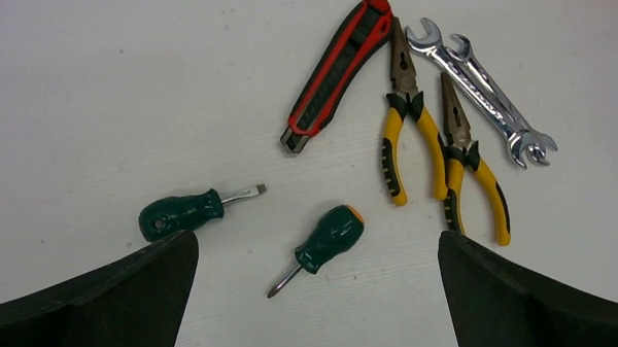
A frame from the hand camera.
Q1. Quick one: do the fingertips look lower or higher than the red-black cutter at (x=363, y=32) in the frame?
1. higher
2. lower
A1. 2

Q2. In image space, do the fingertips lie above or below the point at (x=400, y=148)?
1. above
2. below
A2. 2

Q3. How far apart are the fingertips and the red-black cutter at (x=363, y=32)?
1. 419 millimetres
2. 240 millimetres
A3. 2

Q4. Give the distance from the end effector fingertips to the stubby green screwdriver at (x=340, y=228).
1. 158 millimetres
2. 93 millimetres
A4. 1

